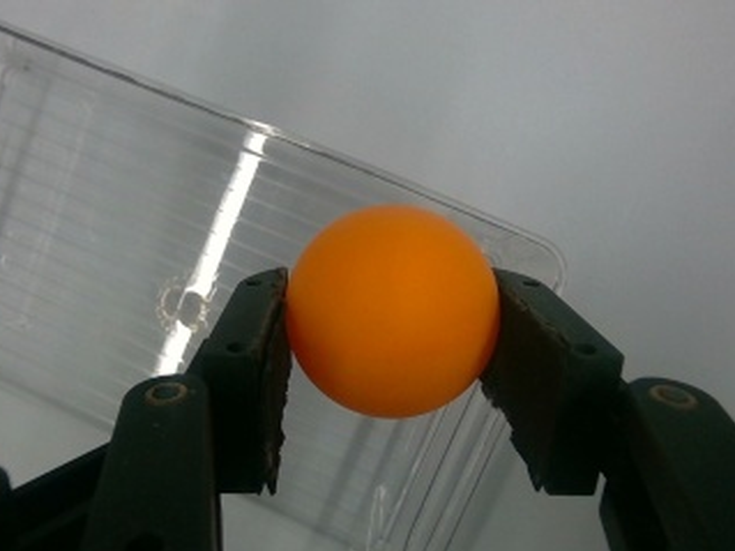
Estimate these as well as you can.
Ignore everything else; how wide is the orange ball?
Approximately 1.4 inches
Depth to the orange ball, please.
Approximately 2.9 inches
